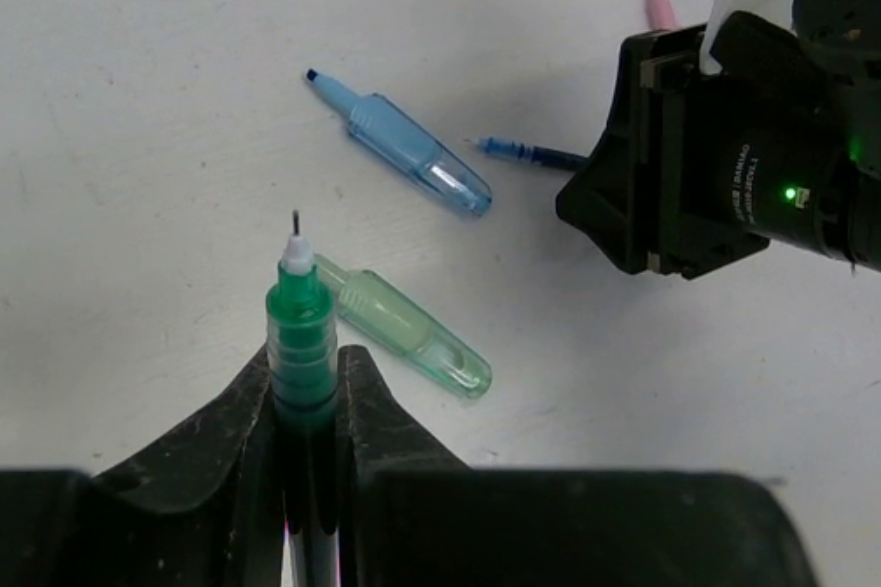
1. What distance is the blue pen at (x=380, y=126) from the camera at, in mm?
349 mm
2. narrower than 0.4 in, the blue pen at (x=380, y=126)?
no
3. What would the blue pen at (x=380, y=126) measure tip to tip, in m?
0.117 m
